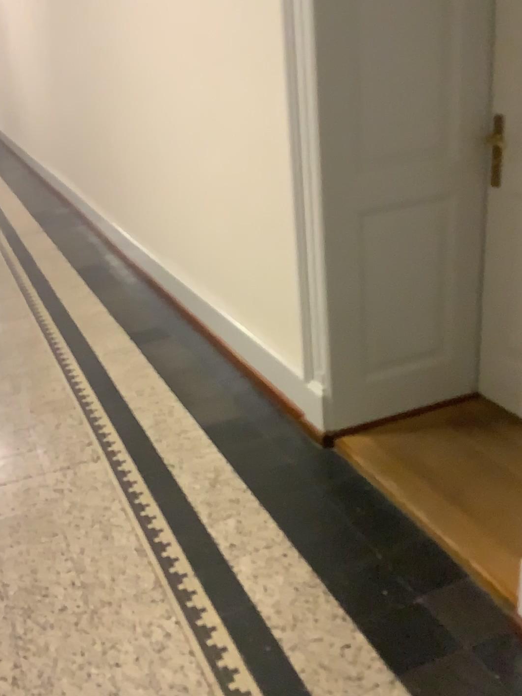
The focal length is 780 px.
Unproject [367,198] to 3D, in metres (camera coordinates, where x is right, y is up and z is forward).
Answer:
(0.34, 0.48, 2.48)

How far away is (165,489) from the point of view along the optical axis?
8.58ft

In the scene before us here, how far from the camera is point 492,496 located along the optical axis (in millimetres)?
2369

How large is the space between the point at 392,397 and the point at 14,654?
4.96ft

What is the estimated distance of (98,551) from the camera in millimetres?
2334

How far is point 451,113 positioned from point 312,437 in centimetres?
121

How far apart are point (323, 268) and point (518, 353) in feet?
2.58

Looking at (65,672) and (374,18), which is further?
(374,18)

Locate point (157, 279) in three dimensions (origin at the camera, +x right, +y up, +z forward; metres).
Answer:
(-0.65, 0.43, 4.92)

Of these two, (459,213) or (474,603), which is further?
(459,213)

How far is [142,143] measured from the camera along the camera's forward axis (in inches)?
176

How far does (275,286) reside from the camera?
3.04 meters

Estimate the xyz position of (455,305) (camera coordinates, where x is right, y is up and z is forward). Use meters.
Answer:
(0.70, 0.15, 2.80)

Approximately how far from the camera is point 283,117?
269 centimetres

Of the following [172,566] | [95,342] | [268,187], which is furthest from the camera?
[95,342]

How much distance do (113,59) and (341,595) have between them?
366cm

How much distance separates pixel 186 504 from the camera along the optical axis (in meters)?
2.53

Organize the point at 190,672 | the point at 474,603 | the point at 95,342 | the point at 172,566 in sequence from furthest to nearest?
the point at 95,342 > the point at 172,566 > the point at 474,603 > the point at 190,672

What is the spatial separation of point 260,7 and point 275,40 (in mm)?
139

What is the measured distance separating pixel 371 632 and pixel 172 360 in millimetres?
1940

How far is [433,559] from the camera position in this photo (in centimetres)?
218

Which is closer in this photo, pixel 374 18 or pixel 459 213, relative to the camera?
pixel 374 18

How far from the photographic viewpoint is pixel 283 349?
122 inches
